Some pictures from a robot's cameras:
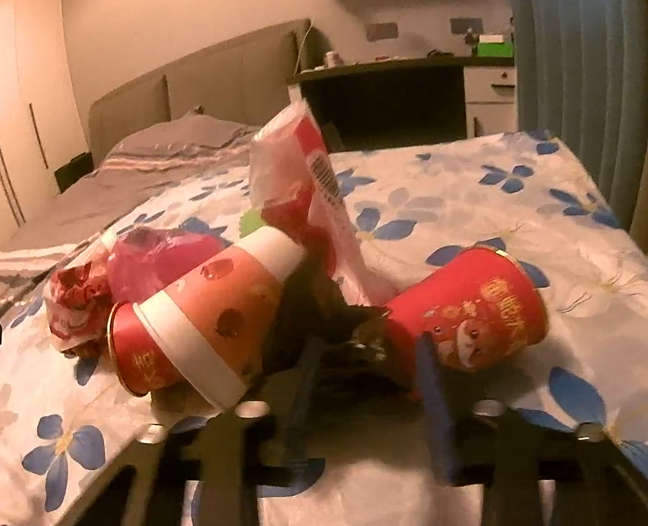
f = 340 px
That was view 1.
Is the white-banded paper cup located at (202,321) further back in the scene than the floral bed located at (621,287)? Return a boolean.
false
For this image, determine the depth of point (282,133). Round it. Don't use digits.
seventeen centimetres
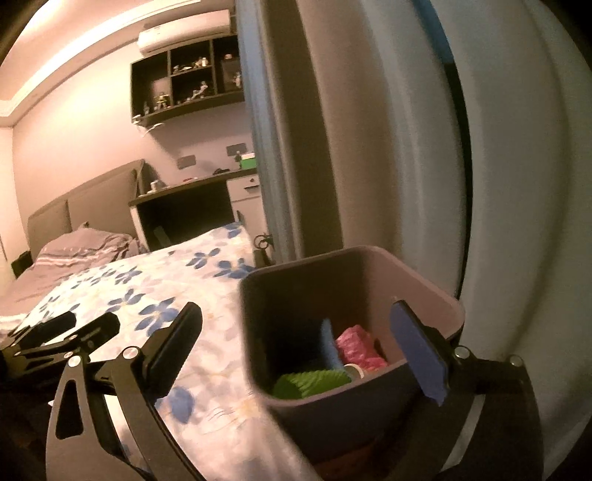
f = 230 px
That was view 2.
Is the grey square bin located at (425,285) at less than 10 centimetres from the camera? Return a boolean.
false
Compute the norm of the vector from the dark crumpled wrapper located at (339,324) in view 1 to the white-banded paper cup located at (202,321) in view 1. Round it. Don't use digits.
six centimetres
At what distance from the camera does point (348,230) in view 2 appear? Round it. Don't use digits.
forty-one centimetres
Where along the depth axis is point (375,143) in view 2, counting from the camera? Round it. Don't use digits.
thirty centimetres
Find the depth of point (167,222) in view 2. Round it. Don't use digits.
one hundred fifty-six centimetres
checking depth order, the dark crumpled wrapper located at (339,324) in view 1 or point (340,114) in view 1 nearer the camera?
the dark crumpled wrapper located at (339,324) in view 1
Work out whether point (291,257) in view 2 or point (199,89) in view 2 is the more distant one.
point (199,89) in view 2
